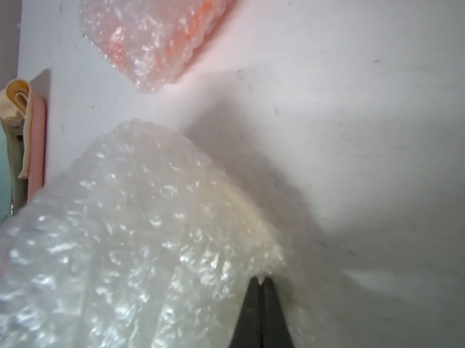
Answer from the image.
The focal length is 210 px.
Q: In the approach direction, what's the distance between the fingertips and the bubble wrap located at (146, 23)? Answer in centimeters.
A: Approximately 6.1 cm
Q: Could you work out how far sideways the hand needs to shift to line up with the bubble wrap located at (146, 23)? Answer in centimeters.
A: Left: 5.8 cm
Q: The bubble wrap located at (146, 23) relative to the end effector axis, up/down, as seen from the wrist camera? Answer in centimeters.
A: Up: 10.1 cm
